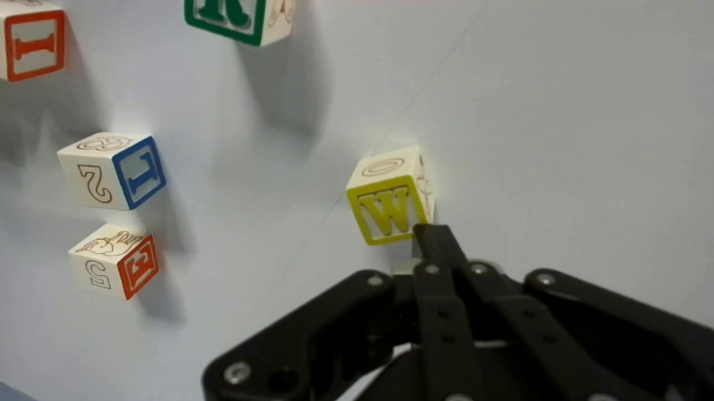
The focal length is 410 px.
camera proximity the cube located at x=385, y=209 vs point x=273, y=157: the cube located at x=385, y=209
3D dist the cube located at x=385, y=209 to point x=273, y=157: 0.074 metres
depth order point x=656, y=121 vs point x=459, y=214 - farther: point x=459, y=214
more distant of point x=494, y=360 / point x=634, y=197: point x=634, y=197
